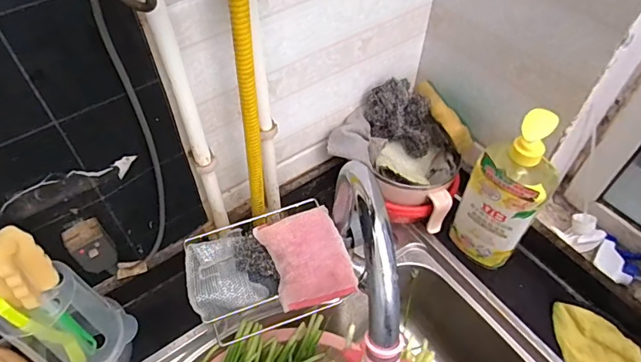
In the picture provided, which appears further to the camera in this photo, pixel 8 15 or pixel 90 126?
pixel 90 126

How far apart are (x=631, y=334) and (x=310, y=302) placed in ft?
1.454

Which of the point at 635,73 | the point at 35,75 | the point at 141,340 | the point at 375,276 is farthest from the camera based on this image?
the point at 141,340

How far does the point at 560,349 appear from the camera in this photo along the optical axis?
614 millimetres

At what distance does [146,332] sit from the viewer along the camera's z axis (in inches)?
27.10

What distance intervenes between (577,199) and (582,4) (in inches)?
14.31

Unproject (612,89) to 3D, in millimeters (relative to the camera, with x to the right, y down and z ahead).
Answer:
(388, -122, 612)

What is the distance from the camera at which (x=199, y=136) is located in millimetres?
507

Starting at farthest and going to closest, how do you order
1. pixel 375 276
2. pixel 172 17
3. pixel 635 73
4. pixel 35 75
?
pixel 635 73
pixel 172 17
pixel 35 75
pixel 375 276

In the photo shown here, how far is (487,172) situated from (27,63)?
1.697ft

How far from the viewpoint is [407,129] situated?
0.685 meters

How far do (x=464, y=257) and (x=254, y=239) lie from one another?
347 mm

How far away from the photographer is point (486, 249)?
666 mm

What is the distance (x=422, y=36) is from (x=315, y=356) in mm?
506

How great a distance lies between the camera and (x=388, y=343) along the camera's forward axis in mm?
338

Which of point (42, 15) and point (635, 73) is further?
point (635, 73)

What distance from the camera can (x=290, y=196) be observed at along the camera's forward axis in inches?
29.73

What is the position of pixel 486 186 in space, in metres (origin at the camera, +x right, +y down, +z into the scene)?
(0.215, 0.006, 0.591)

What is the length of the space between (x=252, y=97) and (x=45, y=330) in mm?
335

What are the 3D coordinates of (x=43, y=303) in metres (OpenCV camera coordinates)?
(-0.298, 0.132, 0.469)

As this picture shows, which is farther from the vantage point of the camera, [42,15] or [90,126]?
[90,126]

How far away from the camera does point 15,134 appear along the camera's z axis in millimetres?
406

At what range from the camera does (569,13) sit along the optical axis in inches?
19.87
